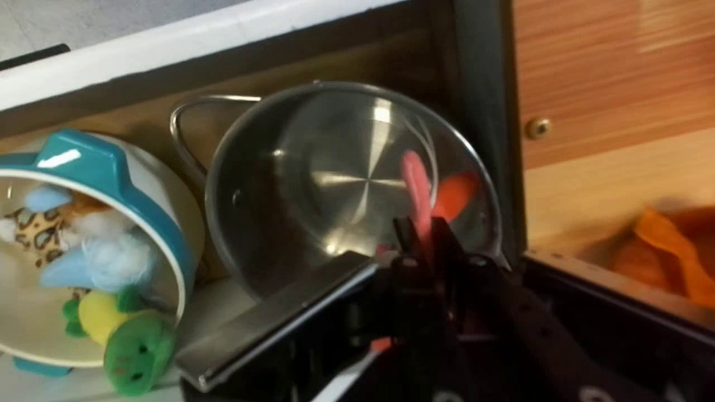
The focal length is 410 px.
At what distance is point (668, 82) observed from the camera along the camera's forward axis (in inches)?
5.01

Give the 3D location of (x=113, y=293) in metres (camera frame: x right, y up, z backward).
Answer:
(-0.131, -0.049, -0.221)

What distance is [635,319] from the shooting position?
99 mm

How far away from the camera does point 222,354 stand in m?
0.086

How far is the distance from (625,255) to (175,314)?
216 millimetres

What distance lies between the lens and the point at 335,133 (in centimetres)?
20.5

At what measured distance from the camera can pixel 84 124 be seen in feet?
0.739

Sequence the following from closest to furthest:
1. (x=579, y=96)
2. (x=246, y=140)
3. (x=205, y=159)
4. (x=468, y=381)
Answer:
(x=468, y=381) → (x=579, y=96) → (x=246, y=140) → (x=205, y=159)

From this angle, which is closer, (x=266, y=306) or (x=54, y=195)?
(x=266, y=306)

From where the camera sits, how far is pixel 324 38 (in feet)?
0.669

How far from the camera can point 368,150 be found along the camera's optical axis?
20.8cm

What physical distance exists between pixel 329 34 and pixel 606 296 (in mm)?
164

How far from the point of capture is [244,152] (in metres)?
0.193

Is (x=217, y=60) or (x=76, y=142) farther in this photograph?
(x=217, y=60)

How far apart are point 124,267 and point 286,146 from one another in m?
0.107

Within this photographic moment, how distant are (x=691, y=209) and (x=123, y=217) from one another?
0.817 feet

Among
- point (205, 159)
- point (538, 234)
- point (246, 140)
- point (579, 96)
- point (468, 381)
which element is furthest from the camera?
point (205, 159)

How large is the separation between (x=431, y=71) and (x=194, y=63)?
0.122 m

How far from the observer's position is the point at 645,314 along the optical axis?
0.321ft

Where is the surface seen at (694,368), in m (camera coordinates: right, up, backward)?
(0.074, -0.037, -0.090)

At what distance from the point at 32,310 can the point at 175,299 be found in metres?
0.087

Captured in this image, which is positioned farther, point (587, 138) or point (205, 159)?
point (205, 159)

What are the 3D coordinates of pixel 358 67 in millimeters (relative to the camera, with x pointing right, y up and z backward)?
(1, 69, -211)
